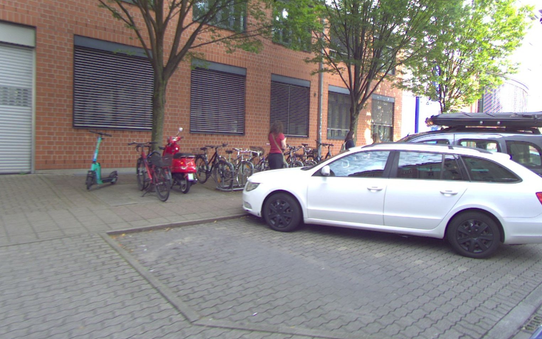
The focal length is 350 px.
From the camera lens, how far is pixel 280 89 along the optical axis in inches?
586

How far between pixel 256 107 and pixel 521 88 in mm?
29968

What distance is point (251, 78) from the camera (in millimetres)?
13661

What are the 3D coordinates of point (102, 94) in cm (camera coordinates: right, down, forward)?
(-500, -215, 1035)

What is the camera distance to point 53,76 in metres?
9.41

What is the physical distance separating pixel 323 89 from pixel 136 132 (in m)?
8.94

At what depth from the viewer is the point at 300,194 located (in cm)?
561

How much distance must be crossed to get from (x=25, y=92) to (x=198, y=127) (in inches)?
202

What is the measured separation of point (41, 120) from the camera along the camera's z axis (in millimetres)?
9322

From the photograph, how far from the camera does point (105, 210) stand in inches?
238

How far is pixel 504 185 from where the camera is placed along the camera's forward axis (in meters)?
4.71

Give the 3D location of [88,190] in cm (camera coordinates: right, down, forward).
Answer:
(-394, 43, 762)

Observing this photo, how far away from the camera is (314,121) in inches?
638

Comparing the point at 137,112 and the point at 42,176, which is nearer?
the point at 42,176

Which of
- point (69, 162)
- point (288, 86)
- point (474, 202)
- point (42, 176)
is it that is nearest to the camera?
point (474, 202)

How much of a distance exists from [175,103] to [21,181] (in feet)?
16.7

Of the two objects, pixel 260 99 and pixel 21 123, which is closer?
pixel 21 123

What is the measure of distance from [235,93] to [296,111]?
9.12 feet

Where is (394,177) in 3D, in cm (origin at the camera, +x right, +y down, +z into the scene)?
(180, 11, 516)

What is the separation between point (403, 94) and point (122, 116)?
60.4ft

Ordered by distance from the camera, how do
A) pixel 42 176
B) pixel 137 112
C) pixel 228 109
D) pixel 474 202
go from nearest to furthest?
1. pixel 474 202
2. pixel 42 176
3. pixel 137 112
4. pixel 228 109

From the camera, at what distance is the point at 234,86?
13330 mm

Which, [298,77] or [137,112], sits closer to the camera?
[137,112]
